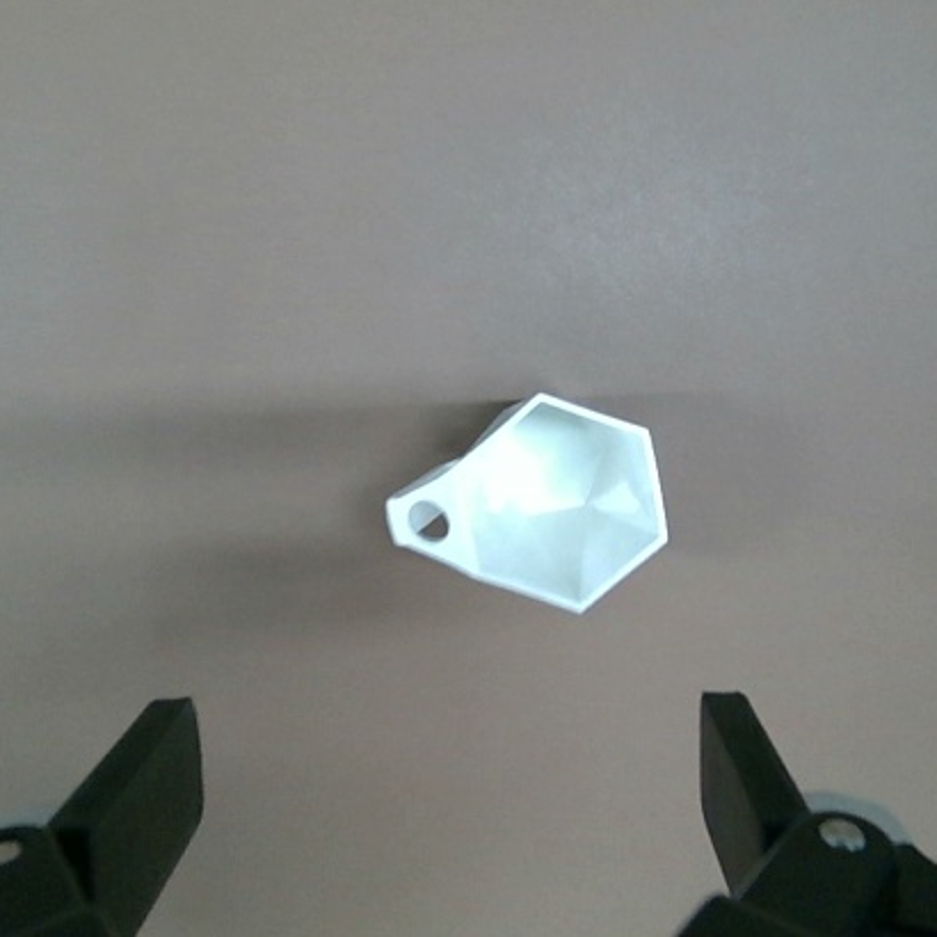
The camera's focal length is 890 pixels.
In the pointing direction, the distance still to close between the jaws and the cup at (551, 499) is 25.1 centimeters.
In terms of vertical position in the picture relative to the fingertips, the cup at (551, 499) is further up.
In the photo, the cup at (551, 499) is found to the right of the gripper.
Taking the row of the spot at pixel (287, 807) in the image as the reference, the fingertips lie above it.
